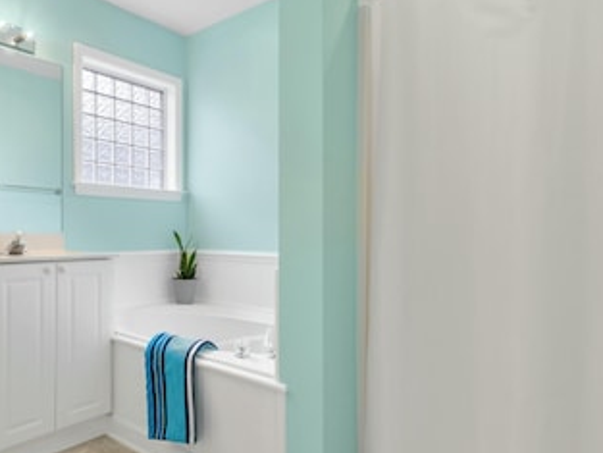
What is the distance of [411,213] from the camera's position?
5.40 ft

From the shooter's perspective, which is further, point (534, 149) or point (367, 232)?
point (367, 232)

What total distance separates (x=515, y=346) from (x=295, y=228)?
715mm

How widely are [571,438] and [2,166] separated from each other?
2.53 m

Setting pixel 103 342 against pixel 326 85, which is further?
pixel 103 342

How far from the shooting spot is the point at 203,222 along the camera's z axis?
324cm

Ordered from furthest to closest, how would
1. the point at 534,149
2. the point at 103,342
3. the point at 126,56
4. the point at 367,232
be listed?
1. the point at 126,56
2. the point at 103,342
3. the point at 367,232
4. the point at 534,149

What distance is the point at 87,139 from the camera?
2637 millimetres

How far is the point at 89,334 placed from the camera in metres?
1.99

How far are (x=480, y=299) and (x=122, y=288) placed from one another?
208 centimetres

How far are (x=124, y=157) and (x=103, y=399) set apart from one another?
1.65 m

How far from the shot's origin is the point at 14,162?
6.86ft

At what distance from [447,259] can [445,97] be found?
52 centimetres

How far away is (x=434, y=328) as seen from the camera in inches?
63.2

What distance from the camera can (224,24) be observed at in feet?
10.2

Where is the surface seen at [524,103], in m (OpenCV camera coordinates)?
(0.59, -0.35, 1.50)

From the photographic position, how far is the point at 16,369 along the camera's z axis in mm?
1658

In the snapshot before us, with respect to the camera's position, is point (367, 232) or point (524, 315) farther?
point (367, 232)

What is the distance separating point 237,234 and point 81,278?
1.31m

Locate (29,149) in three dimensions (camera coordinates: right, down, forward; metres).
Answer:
(-1.53, -0.44, 2.17)

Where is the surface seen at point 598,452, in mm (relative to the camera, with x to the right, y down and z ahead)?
(723, 588, 1394)

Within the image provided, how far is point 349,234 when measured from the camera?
1.70 meters

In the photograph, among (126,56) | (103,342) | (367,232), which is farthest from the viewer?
(126,56)
